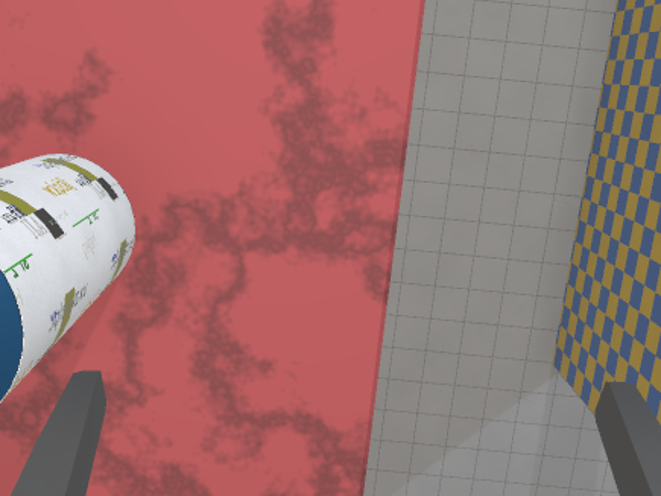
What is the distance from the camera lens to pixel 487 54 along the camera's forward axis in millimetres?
968

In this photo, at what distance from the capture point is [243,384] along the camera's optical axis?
0.323 meters

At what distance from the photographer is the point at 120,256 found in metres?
0.283

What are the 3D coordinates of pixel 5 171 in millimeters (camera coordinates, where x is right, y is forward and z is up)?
(-97, 247, 23)

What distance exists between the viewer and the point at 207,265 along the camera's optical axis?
0.313 meters

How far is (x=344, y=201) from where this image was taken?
309 mm

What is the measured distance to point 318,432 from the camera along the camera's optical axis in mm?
328

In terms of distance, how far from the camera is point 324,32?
0.973 feet

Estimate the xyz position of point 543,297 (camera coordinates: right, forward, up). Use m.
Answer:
(0.258, 1.029, -0.060)

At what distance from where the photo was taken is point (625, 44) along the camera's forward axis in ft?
3.017

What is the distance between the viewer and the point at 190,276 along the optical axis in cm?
31.3

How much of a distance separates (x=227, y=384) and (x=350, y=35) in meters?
0.138

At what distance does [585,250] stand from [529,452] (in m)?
0.279

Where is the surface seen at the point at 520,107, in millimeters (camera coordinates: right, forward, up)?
(218, 981, 162)
